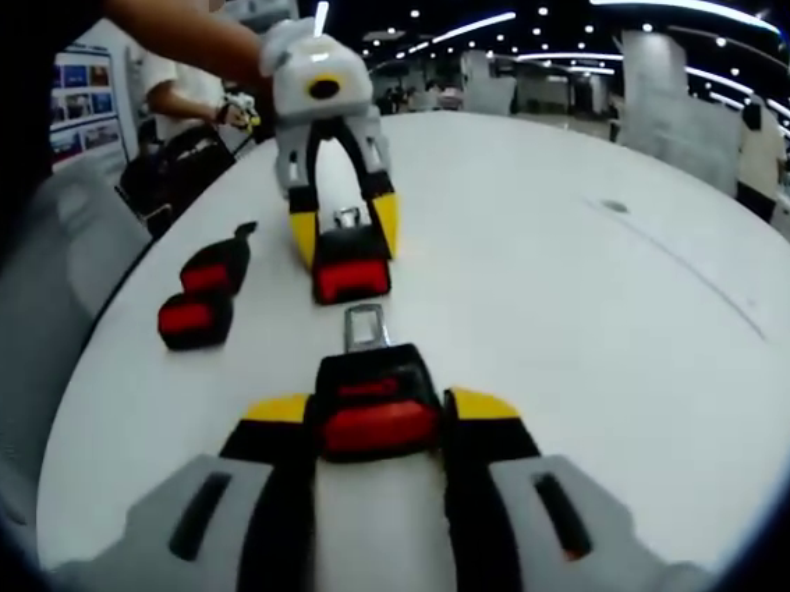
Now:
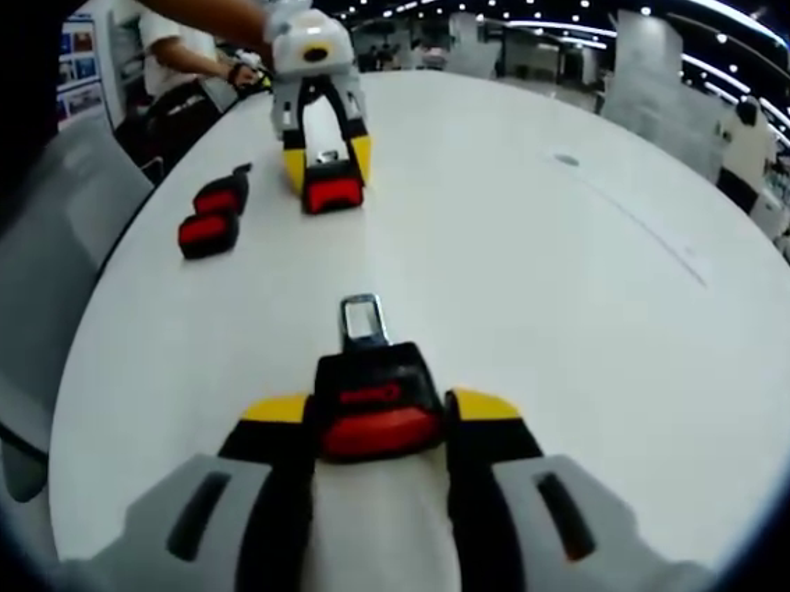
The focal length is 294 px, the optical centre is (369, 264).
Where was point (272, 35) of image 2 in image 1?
[270, 67]
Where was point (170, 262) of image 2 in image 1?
[156, 347]
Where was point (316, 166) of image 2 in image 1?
[332, 232]
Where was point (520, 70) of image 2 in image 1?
[532, 104]
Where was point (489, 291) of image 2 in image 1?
[555, 412]
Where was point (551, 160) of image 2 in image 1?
[594, 208]
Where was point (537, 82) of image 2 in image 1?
[549, 116]
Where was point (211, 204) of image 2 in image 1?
[200, 280]
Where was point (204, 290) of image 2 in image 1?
[189, 396]
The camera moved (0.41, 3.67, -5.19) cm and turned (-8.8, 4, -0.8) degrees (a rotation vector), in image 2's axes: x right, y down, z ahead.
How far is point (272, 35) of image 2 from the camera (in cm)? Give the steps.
Same point in image 1: (270, 67)
Lens distortion: too large to triangulate
Depth: about 19.4 cm
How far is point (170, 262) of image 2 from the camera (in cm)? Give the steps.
Same point in image 1: (156, 347)
Lens distortion: too large to triangulate
Depth: about 22.5 cm
